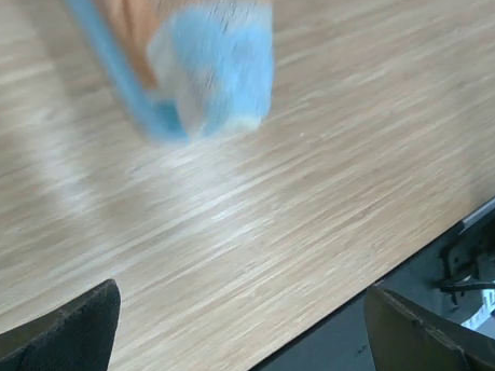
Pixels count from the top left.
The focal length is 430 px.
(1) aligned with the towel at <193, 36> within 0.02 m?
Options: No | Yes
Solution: No
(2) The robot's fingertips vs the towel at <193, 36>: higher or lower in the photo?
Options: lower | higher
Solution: lower
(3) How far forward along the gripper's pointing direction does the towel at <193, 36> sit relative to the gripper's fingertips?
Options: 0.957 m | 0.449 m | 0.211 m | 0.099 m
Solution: 0.099 m
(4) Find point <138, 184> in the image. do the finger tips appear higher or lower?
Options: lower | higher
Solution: lower
